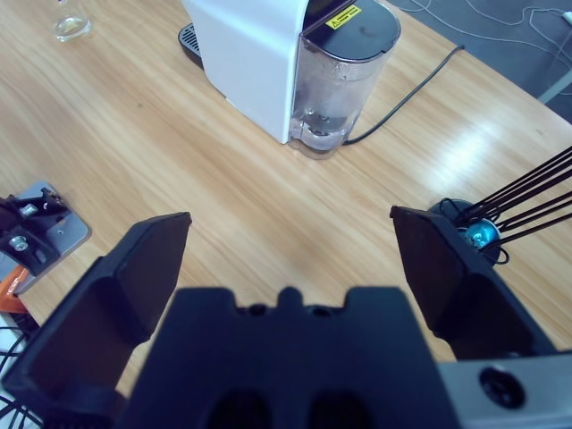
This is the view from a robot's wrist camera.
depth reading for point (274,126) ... 38.1 cm
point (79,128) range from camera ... 38.6 cm
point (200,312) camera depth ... 5.6 cm
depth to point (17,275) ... 29.6 cm
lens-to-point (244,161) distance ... 39.2 cm
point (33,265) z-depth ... 30.1 cm
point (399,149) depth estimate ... 42.2 cm
